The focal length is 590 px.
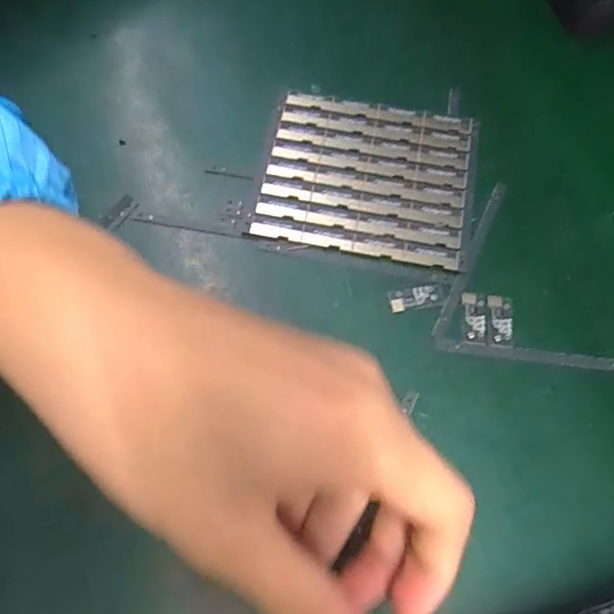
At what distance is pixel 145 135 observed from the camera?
1.020 feet

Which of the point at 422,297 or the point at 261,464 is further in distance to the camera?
the point at 422,297

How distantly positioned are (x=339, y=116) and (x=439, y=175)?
0.064 meters

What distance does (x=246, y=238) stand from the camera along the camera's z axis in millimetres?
288

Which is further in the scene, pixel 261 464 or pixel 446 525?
pixel 446 525

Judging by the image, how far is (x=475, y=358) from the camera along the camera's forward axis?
0.878 ft

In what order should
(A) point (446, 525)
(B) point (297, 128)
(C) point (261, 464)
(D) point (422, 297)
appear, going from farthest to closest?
(B) point (297, 128)
(D) point (422, 297)
(A) point (446, 525)
(C) point (261, 464)

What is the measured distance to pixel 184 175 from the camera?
0.982 feet

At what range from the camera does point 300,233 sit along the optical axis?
0.943 feet

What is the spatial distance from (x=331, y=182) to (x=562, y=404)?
0.153 metres

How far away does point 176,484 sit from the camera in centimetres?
15.6

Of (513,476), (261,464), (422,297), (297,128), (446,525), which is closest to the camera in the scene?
(261,464)

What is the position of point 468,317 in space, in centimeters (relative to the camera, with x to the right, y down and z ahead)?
(7.6, 0.5, 27.6)

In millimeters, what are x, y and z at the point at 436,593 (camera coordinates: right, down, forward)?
(42, 92, 189)

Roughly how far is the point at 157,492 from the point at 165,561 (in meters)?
0.100

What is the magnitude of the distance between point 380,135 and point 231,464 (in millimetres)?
218

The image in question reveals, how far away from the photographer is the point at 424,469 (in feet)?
0.558

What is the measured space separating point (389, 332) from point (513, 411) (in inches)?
2.55

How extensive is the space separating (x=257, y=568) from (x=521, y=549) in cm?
12.9

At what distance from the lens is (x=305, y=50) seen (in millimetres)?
405

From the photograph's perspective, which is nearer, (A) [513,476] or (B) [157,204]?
(A) [513,476]

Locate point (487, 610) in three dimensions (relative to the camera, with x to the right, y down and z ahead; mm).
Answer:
(70, 117, 228)

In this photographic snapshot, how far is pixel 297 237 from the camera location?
0.942ft
